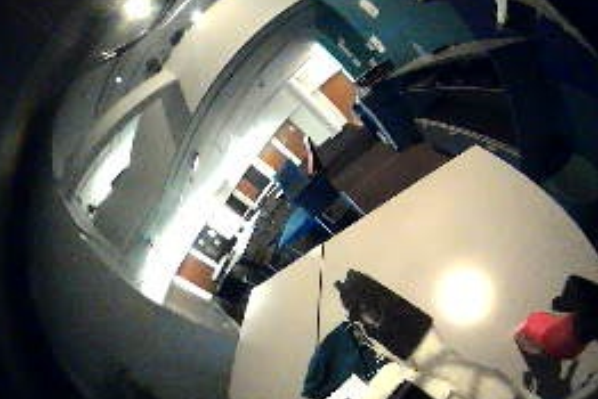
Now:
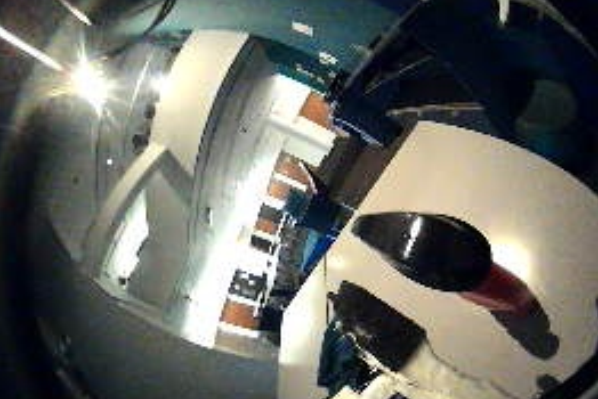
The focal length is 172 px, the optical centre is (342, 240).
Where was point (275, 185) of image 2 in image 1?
[269, 150]
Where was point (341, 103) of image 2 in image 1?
[373, 92]
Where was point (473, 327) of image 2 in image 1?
[504, 365]
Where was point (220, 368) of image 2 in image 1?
[167, 328]
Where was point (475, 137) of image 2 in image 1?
[534, 189]
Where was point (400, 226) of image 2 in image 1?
moved
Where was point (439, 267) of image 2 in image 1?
moved
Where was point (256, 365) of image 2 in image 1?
[204, 333]
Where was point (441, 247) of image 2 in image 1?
moved
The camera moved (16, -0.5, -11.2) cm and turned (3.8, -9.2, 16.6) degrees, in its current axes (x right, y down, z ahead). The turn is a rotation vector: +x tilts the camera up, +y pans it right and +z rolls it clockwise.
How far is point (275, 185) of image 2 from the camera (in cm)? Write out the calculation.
Same point in image 1: (269, 150)
Lens distortion: too large to triangulate
Depth ≈ 602.6 cm
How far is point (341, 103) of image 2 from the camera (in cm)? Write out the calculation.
Same point in image 1: (373, 92)
Lens distortion: too large to triangulate
Depth ≈ 199.7 cm
